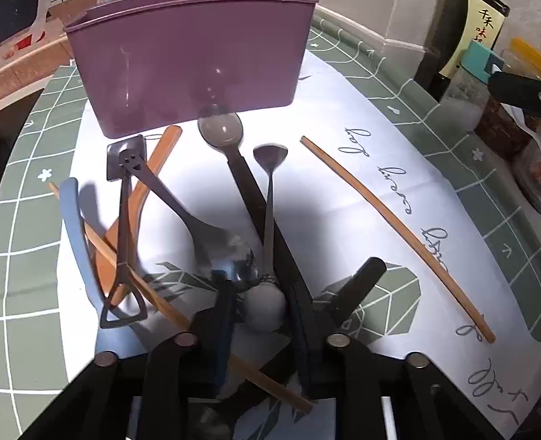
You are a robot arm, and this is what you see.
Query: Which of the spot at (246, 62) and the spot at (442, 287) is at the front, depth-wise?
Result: the spot at (442, 287)
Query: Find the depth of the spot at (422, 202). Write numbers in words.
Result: one hundred eighty-three millimetres
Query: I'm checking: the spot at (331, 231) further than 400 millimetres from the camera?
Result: no
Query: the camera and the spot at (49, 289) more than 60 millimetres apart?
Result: yes
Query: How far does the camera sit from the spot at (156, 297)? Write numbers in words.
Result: one hundred eighteen millimetres
